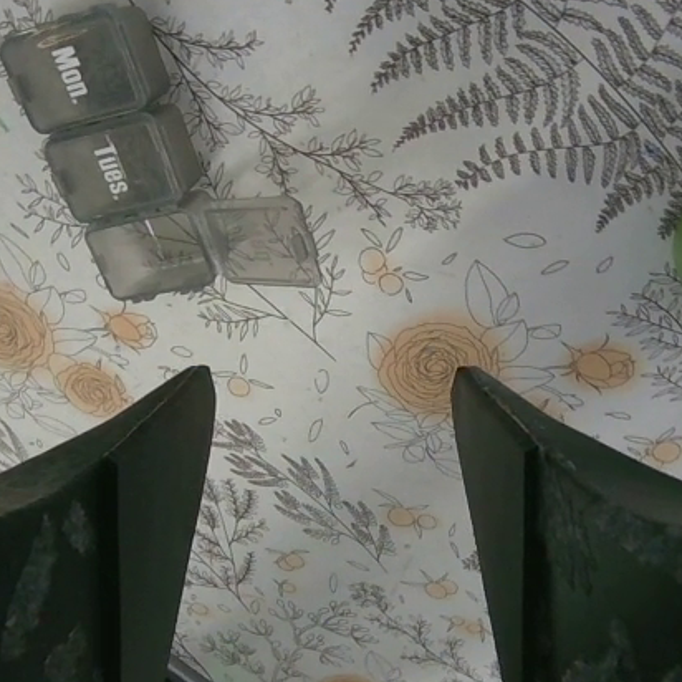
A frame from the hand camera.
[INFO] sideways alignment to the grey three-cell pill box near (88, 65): Left by 66 mm.
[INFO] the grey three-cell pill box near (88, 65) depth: 177 mm.
